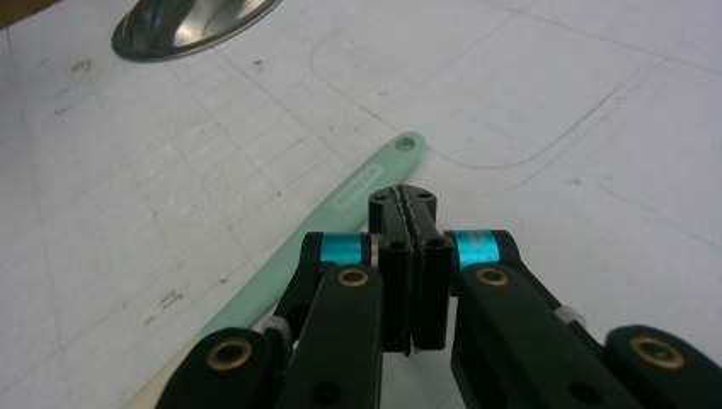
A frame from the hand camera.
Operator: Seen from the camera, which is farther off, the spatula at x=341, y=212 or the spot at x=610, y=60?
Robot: spot at x=610, y=60
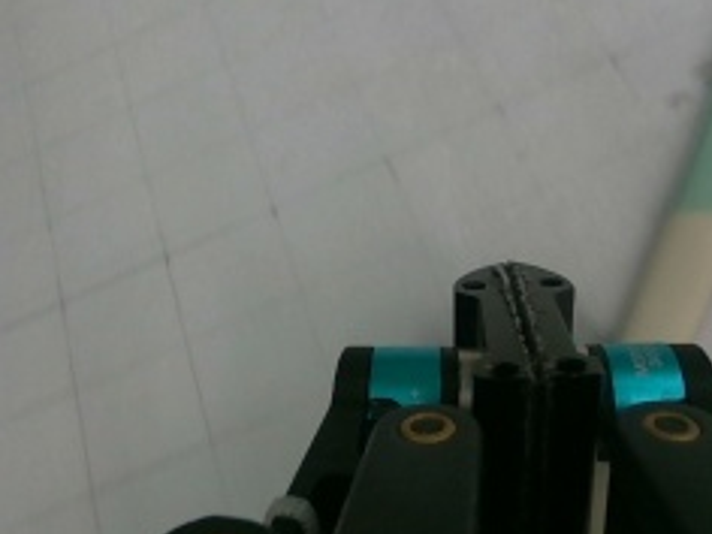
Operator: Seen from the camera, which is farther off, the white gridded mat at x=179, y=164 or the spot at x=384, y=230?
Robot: white gridded mat at x=179, y=164
